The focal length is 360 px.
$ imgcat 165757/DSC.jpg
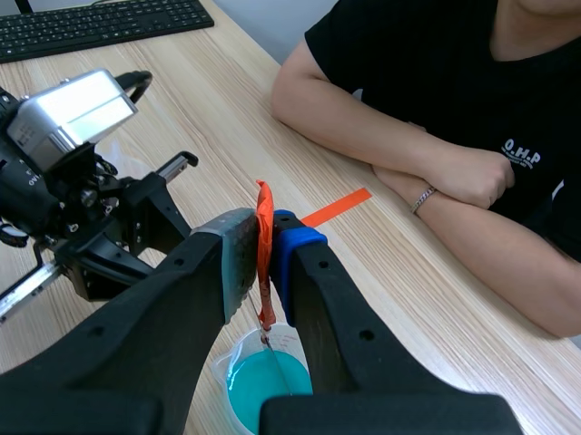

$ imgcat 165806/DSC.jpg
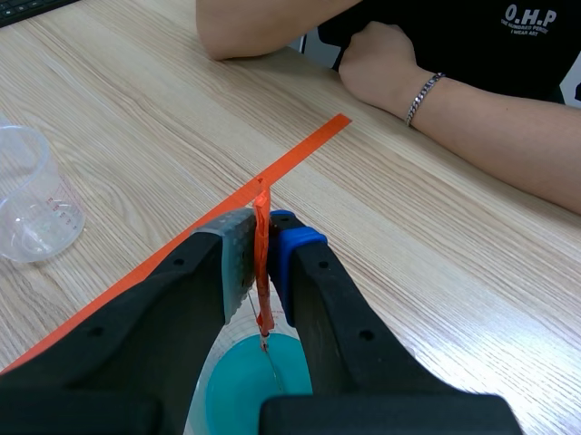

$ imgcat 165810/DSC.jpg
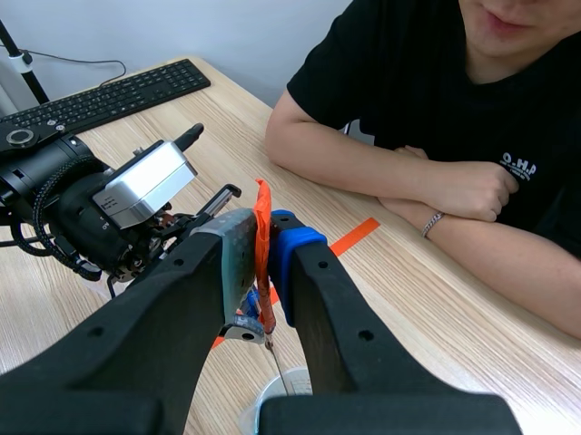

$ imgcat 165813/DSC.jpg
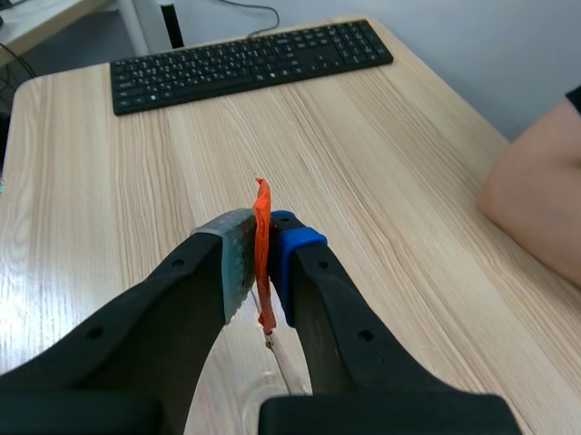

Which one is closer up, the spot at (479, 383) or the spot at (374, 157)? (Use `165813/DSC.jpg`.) the spot at (479, 383)
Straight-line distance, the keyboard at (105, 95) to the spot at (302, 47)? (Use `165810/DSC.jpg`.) 45.8 centimetres
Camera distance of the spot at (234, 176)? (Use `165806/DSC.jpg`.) 36.9 centimetres
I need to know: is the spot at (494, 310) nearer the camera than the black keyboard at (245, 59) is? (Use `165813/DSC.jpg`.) yes
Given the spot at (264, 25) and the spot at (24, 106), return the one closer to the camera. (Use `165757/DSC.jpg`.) the spot at (24, 106)
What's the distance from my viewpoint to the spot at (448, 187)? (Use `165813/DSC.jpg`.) 40.3 centimetres
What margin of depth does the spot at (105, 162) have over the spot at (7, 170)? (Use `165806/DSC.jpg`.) 7.3 centimetres
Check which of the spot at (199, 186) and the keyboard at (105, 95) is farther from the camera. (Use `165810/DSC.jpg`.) the keyboard at (105, 95)
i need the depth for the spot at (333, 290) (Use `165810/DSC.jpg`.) 7.9 centimetres
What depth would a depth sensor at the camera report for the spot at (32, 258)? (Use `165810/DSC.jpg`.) 49.5 centimetres
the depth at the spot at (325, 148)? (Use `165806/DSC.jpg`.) 39.1 centimetres
